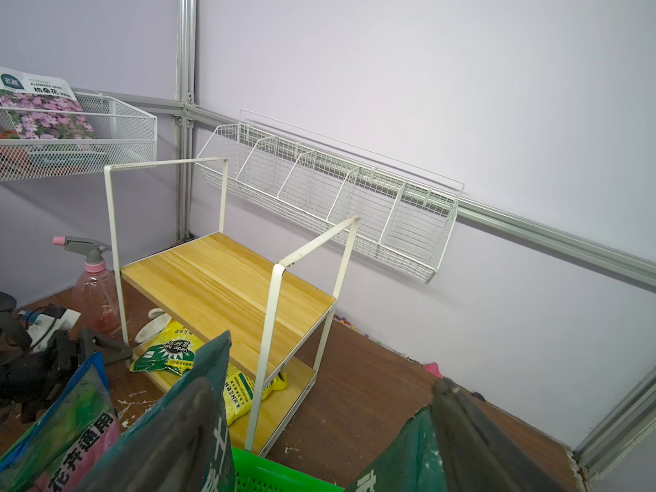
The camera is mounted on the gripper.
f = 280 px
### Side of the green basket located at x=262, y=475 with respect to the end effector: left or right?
Left, judging by the image.

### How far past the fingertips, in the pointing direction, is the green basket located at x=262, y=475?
It's 11.3cm.

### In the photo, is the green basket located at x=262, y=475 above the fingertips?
No.

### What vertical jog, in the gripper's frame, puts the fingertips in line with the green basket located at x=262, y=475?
The gripper should go 29.4cm down.

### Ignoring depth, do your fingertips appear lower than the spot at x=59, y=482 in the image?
No.

